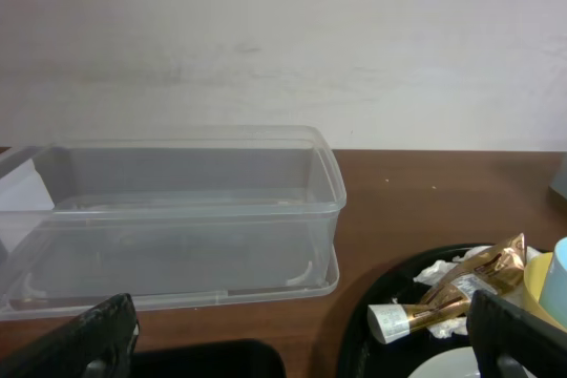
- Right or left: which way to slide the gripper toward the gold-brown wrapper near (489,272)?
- Right
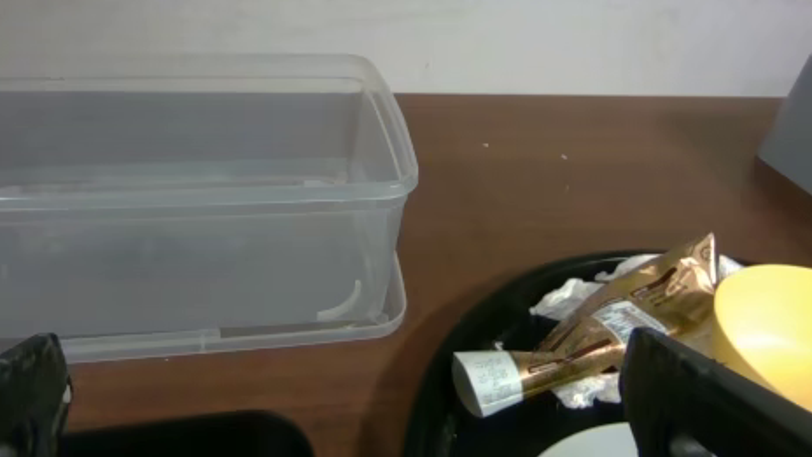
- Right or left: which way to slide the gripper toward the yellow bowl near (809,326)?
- Right
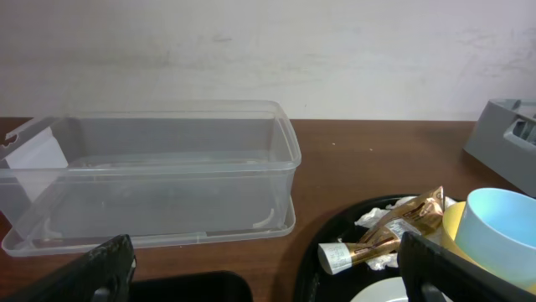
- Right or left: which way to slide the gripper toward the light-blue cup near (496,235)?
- Right
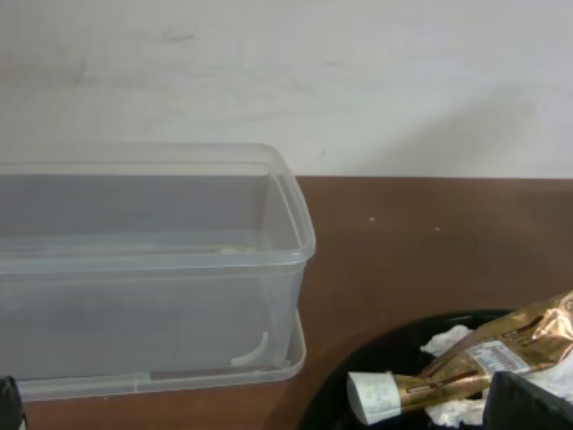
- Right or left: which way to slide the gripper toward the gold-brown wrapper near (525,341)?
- Right
